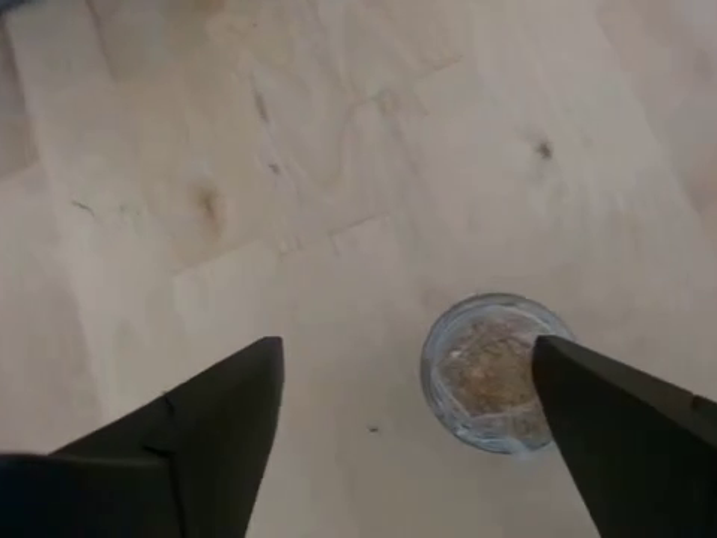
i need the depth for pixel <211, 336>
193 mm

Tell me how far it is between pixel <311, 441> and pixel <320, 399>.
16 mm

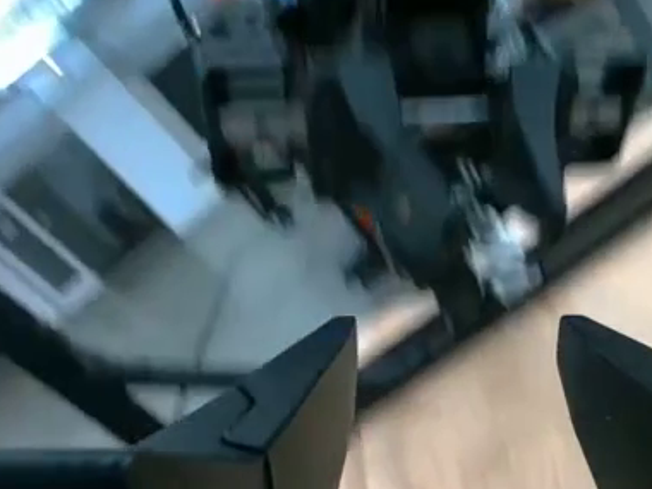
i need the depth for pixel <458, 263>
572 mm

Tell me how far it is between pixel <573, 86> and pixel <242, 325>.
3485 mm

